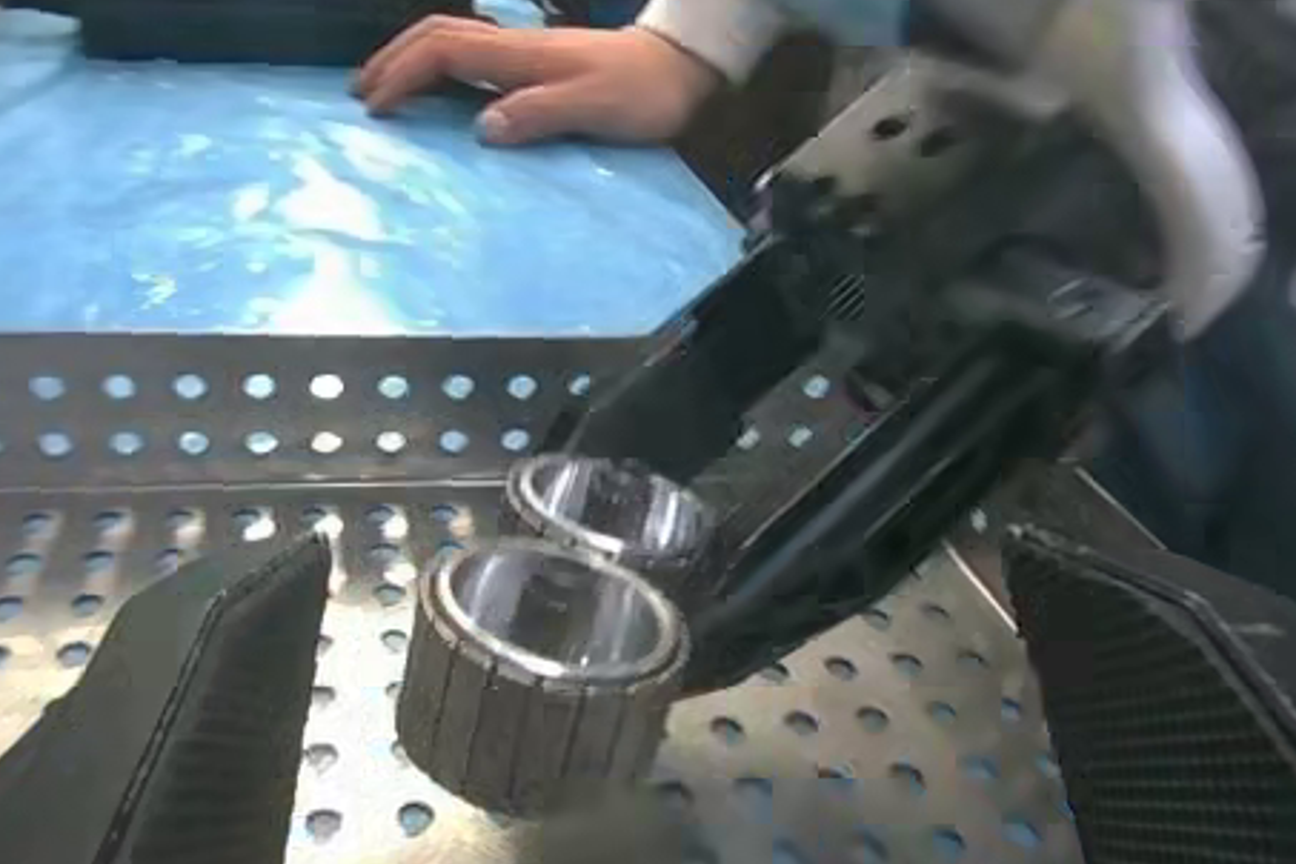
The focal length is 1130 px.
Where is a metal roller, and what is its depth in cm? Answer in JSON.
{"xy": [502, 679], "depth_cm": 14.0}
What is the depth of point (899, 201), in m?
0.173
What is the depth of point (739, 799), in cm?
19.7
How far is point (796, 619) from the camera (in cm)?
16.8
